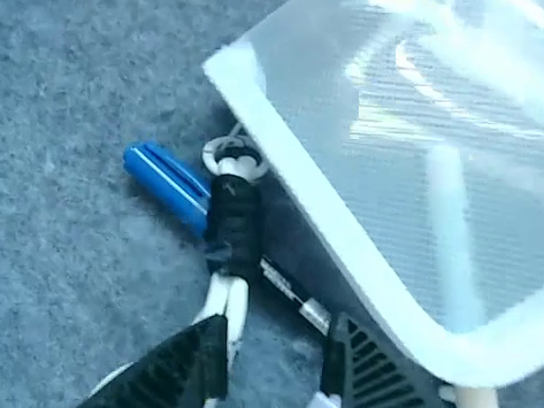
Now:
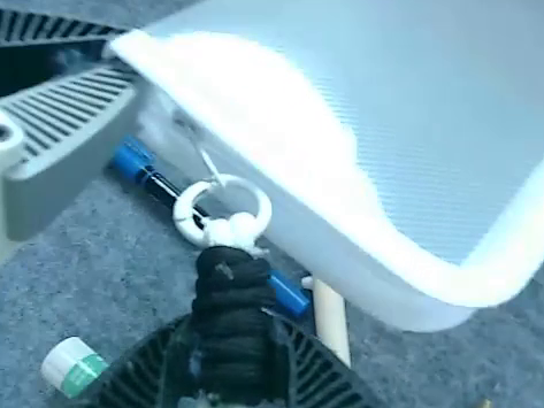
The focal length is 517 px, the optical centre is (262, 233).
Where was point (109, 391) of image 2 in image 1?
on the gripper
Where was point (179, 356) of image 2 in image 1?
on the gripper
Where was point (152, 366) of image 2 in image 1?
on the gripper
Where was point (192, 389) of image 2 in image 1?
on the gripper
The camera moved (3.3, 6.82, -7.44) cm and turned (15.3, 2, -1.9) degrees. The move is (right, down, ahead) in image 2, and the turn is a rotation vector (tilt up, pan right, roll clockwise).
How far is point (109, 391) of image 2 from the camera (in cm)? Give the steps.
Match in image 1: it moves with the camera, so can't triangulate
Depth by eye ≈ 9.5 cm
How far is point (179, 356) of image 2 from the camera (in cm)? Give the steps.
Match in image 1: it moves with the camera, so can't triangulate
Depth by eye ≈ 11.0 cm
